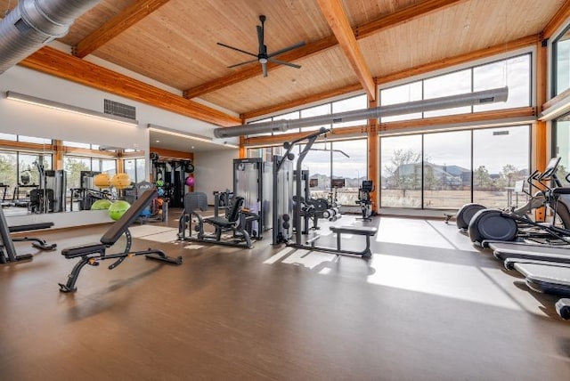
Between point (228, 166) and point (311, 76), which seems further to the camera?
point (228, 166)

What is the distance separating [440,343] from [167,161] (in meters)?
11.9

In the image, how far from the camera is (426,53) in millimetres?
7176

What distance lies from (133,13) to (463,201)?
9.32 metres

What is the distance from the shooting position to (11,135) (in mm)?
5234

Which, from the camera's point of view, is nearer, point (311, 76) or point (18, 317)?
point (18, 317)

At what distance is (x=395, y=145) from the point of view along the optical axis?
8695 mm

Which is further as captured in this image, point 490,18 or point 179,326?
point 490,18

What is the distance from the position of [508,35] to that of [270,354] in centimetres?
903

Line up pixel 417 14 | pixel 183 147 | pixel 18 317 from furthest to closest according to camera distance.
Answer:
pixel 183 147, pixel 417 14, pixel 18 317

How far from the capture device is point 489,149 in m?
7.48

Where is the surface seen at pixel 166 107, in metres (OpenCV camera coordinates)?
(-3.56, -2.52, 7.93)

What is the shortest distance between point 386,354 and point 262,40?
5248 mm

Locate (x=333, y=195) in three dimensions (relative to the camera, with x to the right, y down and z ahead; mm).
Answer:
(1739, 176, 9406)

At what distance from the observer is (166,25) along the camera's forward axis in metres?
5.30

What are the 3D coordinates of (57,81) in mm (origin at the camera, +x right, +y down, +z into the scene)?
(-4958, -2377, 5719)

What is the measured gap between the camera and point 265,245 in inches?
180

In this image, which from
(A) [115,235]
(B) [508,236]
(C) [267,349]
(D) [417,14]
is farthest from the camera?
(D) [417,14]

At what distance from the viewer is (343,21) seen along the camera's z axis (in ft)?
15.5

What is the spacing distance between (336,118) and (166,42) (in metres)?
4.96

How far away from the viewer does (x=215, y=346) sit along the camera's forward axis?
1.70 metres

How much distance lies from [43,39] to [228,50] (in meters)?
3.83

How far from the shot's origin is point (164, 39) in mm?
5750
